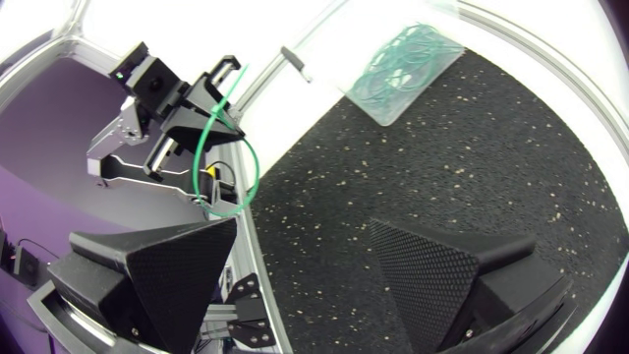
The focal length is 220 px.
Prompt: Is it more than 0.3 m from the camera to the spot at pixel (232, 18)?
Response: yes

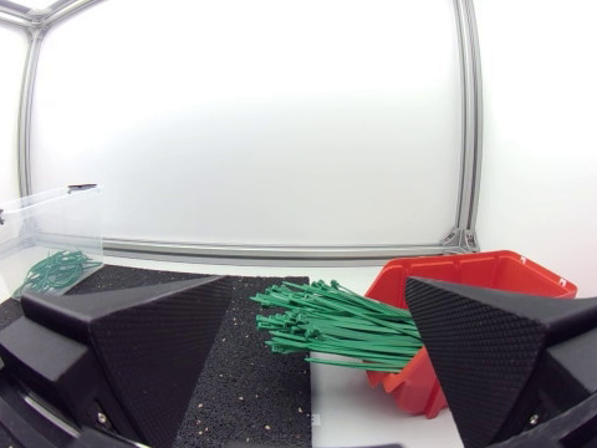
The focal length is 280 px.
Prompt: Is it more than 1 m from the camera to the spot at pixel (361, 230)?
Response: no

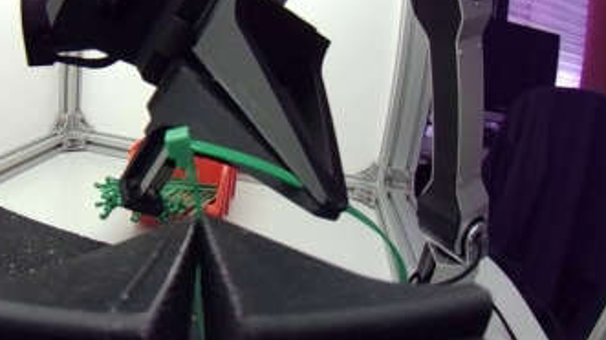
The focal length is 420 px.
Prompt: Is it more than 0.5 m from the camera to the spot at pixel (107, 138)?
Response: yes

